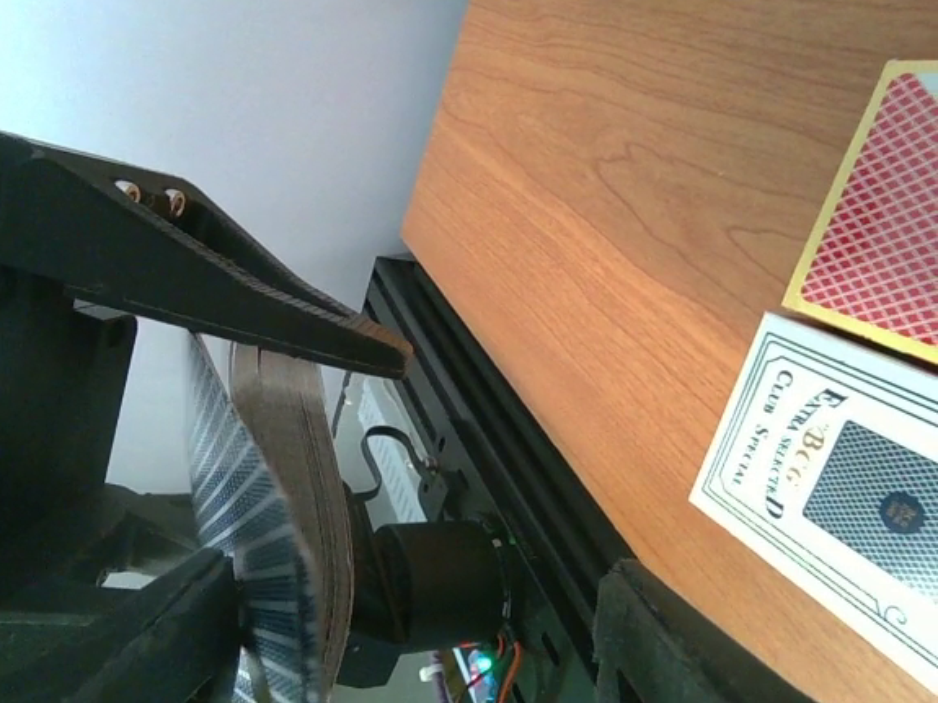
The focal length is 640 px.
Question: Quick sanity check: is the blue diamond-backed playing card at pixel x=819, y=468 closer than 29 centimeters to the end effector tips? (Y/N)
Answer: Y

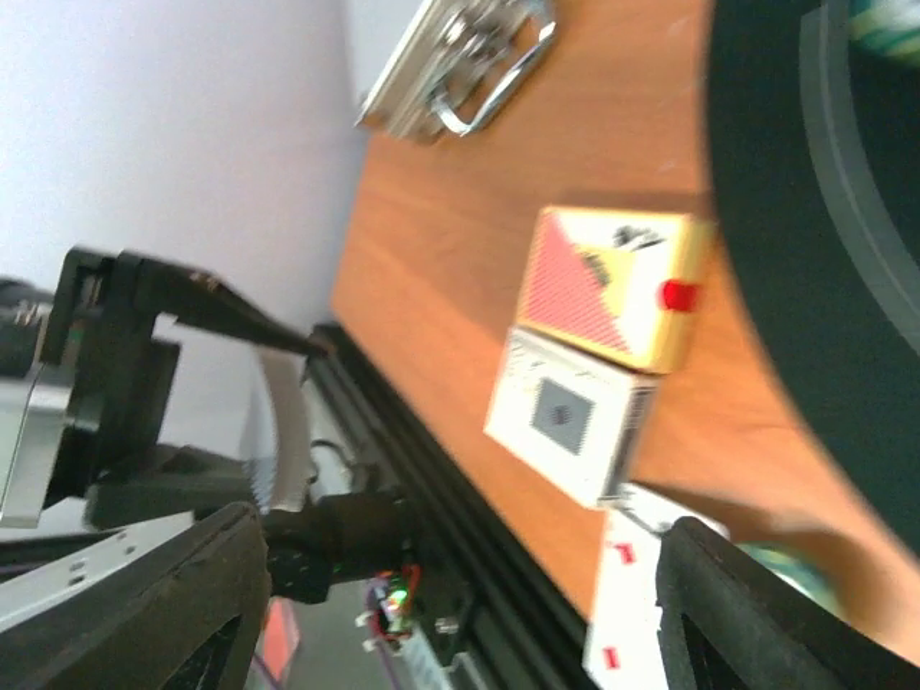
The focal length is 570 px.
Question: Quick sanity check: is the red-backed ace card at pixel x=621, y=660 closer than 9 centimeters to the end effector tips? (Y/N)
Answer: N

